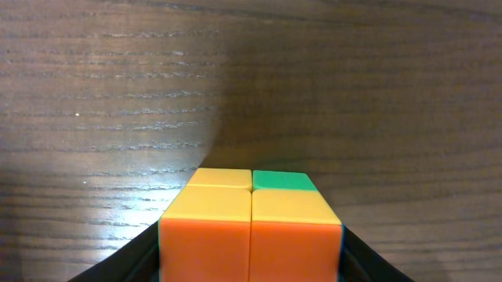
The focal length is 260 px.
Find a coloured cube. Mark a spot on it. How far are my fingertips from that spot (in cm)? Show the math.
Where the fingertips would meet: at (248, 233), depth: about 9.5 cm
Coloured cube: at (296, 231), depth: about 6.8 cm
Ahead = object depth - fingertip depth = 6.8 - 9.5 = -2.7 cm
Right of the fingertips: about 1.3 cm
Down from the fingertips: about -1.0 cm
Straight-line distance = sqrt(ahead^2 + right^2 + down^2) = sqrt((-2.7)^2 + 1.3^2 + (-1.0)^2) = 3.2 cm
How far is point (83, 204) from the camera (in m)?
0.119
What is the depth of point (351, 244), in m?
0.071
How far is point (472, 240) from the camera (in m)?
0.123
